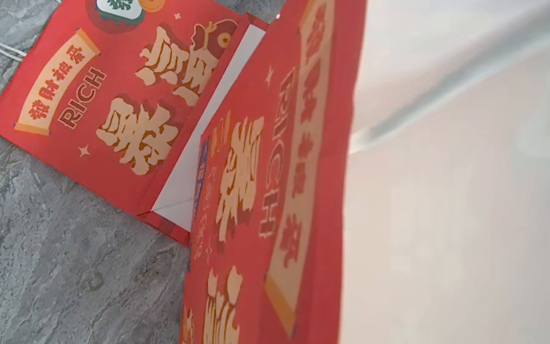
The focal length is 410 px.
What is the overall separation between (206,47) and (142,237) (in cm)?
17.6

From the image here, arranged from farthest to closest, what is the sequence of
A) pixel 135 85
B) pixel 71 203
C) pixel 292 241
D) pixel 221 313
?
pixel 135 85, pixel 71 203, pixel 221 313, pixel 292 241

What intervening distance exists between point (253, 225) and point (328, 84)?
0.158 ft

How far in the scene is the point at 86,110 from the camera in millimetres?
343

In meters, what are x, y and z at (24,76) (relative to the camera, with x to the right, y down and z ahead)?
(-0.228, -0.082, 0.333)

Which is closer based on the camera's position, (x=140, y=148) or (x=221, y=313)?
(x=221, y=313)

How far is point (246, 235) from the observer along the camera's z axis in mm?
129

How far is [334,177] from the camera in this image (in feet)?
0.278

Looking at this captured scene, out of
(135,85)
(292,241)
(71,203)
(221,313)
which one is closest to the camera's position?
(292,241)

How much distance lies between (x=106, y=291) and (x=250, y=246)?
0.805ft

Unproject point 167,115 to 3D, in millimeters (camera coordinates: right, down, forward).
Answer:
(-99, -49, 361)

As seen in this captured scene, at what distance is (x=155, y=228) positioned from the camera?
0.342m

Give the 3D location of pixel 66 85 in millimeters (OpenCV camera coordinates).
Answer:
(-191, -75, 343)

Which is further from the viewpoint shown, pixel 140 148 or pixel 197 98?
pixel 197 98

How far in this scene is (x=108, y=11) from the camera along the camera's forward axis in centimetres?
36.6

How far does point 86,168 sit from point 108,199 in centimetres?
3.2

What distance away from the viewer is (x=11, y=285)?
0.304 m

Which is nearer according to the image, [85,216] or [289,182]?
[289,182]

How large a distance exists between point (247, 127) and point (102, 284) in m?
0.243

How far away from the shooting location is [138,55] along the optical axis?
14.41 inches

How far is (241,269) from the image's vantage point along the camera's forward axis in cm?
13.0

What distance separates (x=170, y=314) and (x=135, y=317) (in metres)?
0.028

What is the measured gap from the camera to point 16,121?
0.325m
